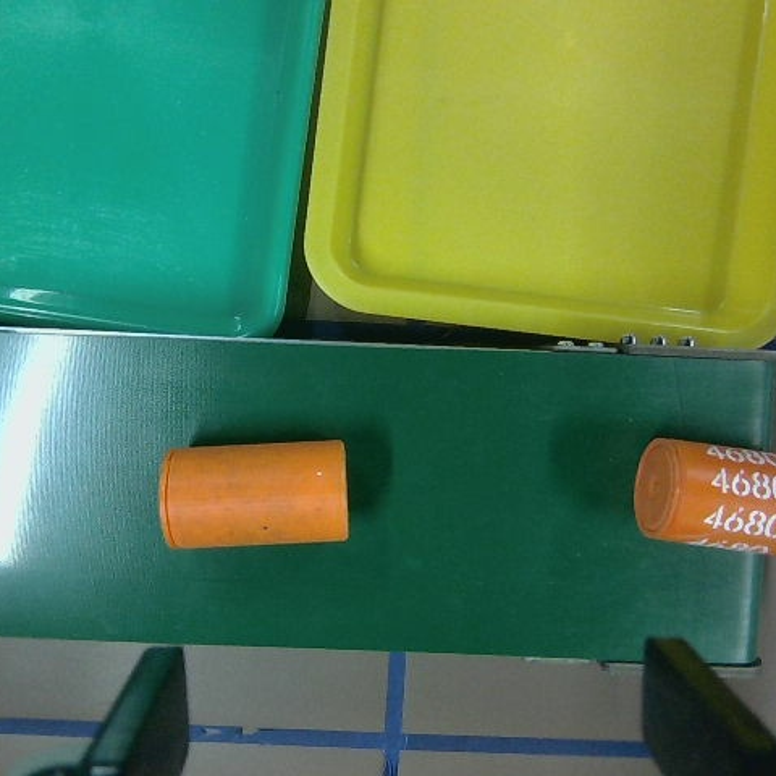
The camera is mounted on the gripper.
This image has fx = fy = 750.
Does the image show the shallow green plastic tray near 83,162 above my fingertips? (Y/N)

Y

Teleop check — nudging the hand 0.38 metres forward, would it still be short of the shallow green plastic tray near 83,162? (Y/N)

N

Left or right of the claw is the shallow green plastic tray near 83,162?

left

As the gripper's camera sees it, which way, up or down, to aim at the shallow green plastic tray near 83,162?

up

